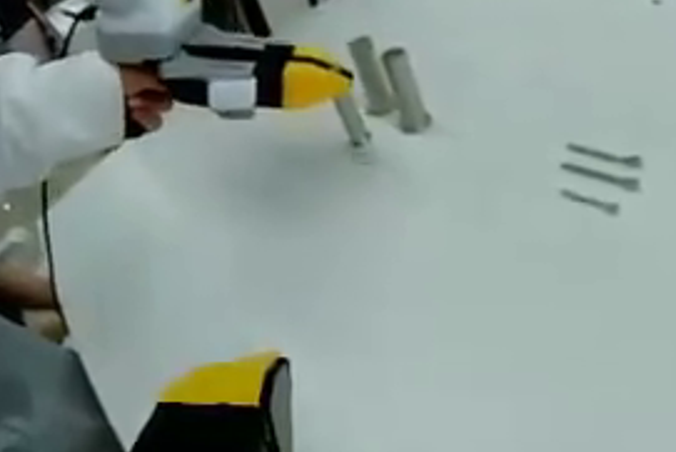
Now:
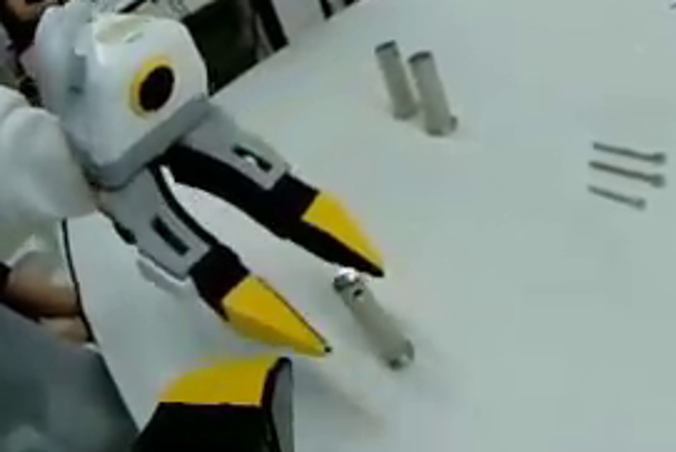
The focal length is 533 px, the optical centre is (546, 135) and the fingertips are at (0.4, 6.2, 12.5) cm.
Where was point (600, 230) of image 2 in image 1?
[575, 234]
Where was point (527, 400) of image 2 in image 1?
[500, 409]
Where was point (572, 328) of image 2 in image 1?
[544, 337]
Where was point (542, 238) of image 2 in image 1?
[514, 243]
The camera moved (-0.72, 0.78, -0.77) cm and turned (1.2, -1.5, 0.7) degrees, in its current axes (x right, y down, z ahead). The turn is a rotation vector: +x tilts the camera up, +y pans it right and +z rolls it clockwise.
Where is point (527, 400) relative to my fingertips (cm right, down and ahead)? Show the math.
Same point in image 1: (500, 409)
Lens distortion: too large to triangulate
Depth by eye ≈ 21.9 cm
Right of the camera ≈ -0.8 cm
Down from the camera ≈ 12.0 cm
Offset = (right, down, depth) − fingertips = (-0.8, 12.0, 21.9) − (0.4, 6.2, 12.5) = (-1.2, 5.8, 9.4) cm
Would the fingertips close on that exact spot? no
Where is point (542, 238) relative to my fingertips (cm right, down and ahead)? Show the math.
Same point in image 1: (514, 243)
Lens distortion: small
Without the rotation = (514, 243) rotated by (-1.2, 1.5, -0.7) degrees = (529, 255)
Disparity in y = 255 − 238 = 17 px
Pixels from centre = 255 − 135 = 120 px
Depth = (focal length × move down − pixels from centre × move ahead) / disparity = (533 × 0.78 − 120 × (-0.77)) / 17 = (415.74 − (-92.4)) / 17 = 508.14 / 17 = 29.9 cm
Right of the camera = (x − centre x) × depth / focal length = (542 − 546) × 29.9 / 533 = -0.2 cm
Down from the camera = (y − centre y) × depth / focal length = (238 − 135) × 29.9 / 533 = 5.8 cm
Offset = (right, down, depth) − fingertips = (-0.2, 5.8, 29.9) − (0.4, 6.2, 12.5) = (-0.6, -0.4, 17.4) cm
Would the fingertips close on that exact spot? no
